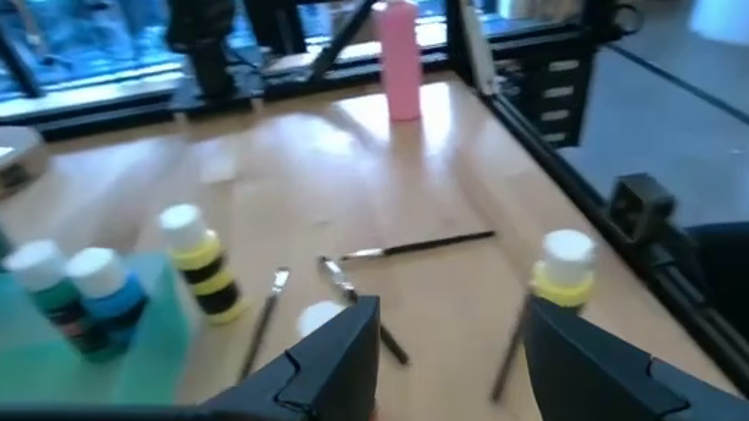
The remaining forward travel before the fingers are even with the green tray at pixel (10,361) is 0.207m.
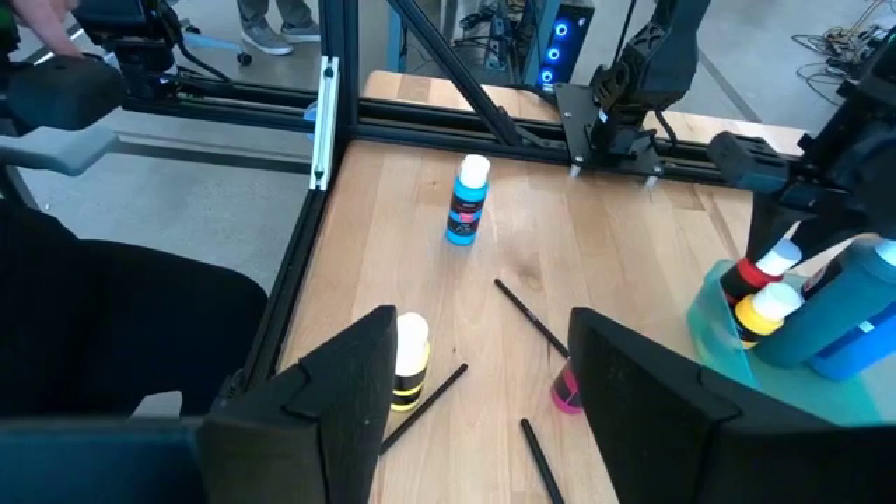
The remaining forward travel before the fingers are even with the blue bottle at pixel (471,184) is 0.337m.
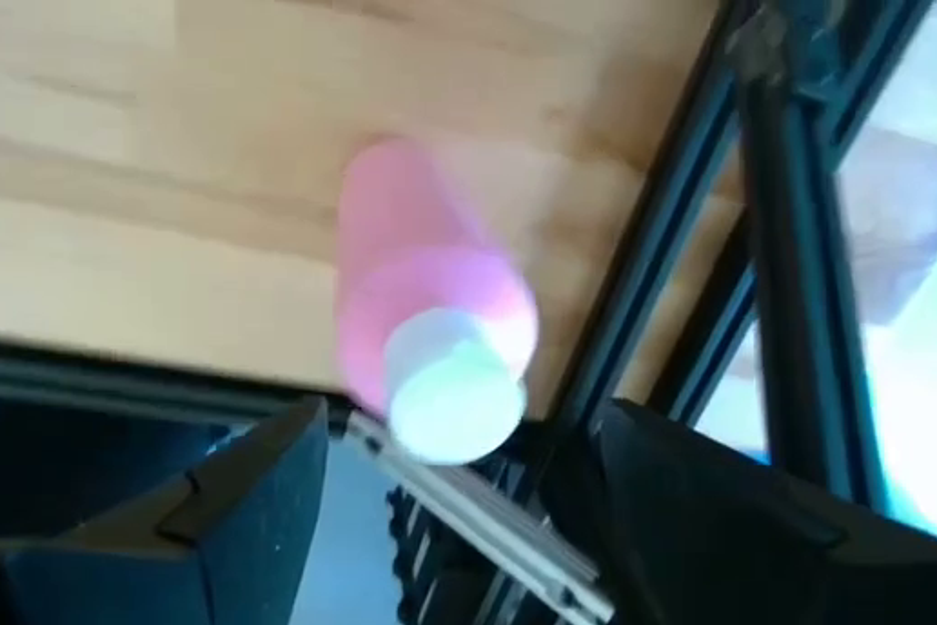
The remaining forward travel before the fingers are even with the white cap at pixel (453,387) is 0.009m.
